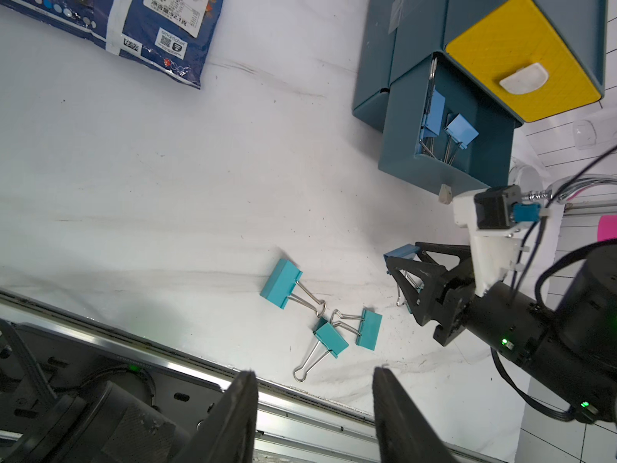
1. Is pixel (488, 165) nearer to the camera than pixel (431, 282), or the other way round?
pixel (431, 282)
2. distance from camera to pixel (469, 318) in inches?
approximately 10.4 inches
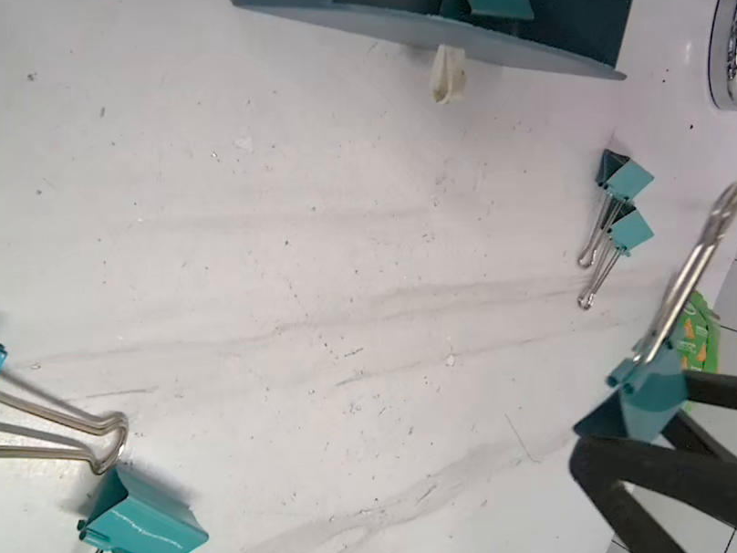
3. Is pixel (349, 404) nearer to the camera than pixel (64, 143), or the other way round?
pixel (64, 143)
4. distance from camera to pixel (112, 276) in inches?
approximately 8.6 inches
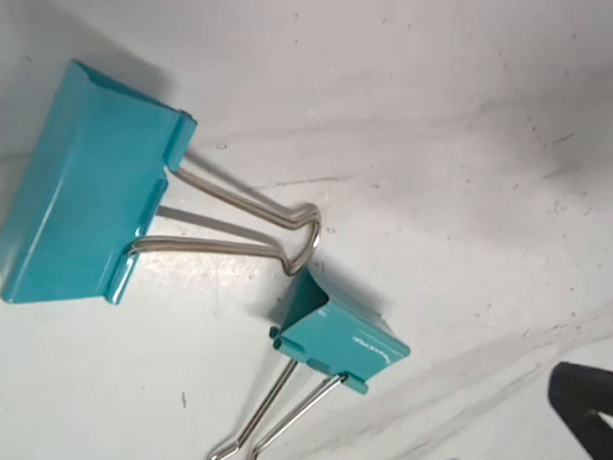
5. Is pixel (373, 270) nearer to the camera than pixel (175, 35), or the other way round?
pixel (175, 35)
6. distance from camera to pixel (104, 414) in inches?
approximately 7.4 inches
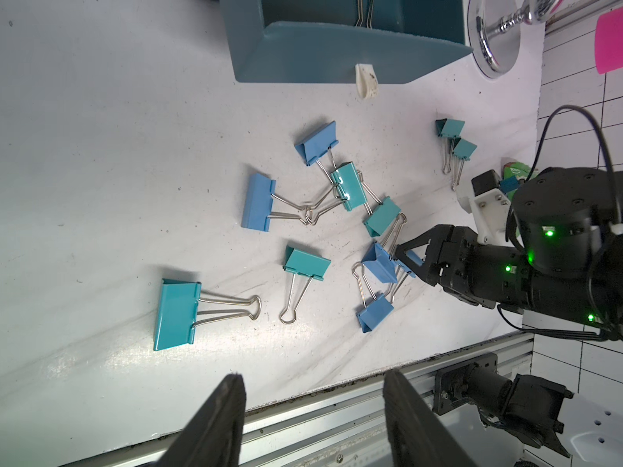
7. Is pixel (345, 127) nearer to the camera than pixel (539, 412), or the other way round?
pixel (345, 127)
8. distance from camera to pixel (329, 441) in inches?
approximately 13.3 inches
